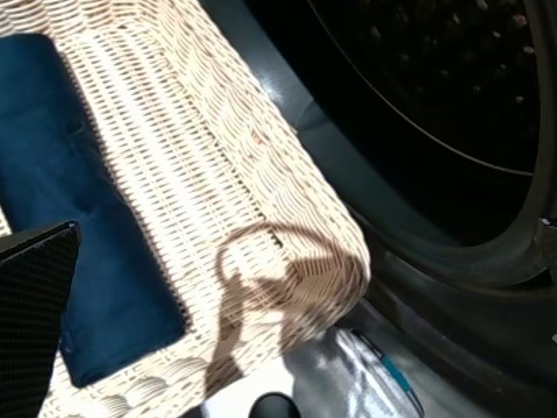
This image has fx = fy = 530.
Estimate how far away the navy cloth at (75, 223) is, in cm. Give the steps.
Physical size ≈ 24.5 cm
Opposite edges: (0, 39), (132, 361)
Size in the image = √((132 − 0)² + (361 − 39)²) = 348 px
Depth = focal length × physical size / size in the image = 530 × 24.5 / 348 = 37.3 cm
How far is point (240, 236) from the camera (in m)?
0.395
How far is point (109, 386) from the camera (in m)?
0.337
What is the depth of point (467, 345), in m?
0.295
